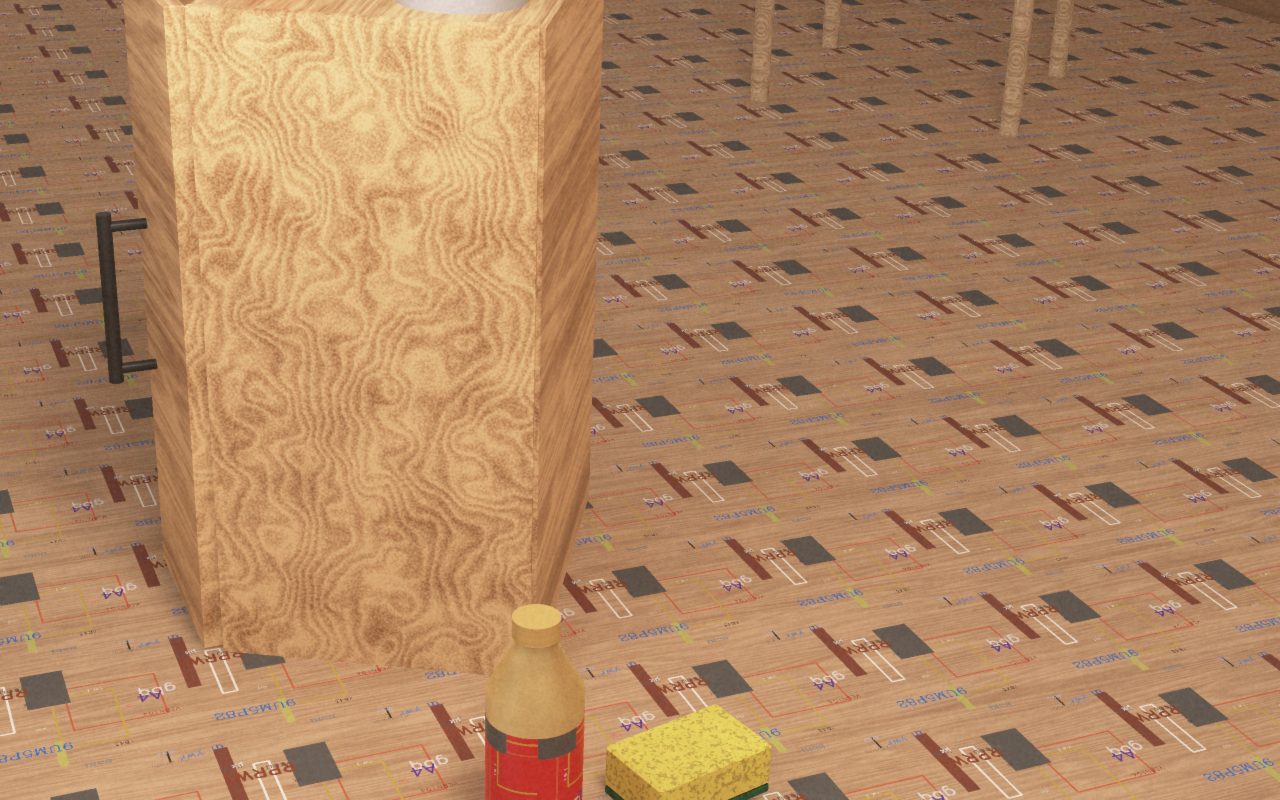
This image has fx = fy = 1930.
I'm checking: the sponge at 690,760 further than 9 ft from the camera? no
Is the bottle at 534,714 more than 7 ft from where the picture was taken? no
what is distance of the point at 401,588 to the camera about 4.6 ft
distance from camera to the point at 193,660? about 4.6 ft
What distance separates the point at 575,176 from the camera? about 4.7 ft
Who's closer to the camera, the point at 659,749 or the point at 150,508? the point at 659,749
What is the distance between the camera and the point at 228,71? about 4.1 ft
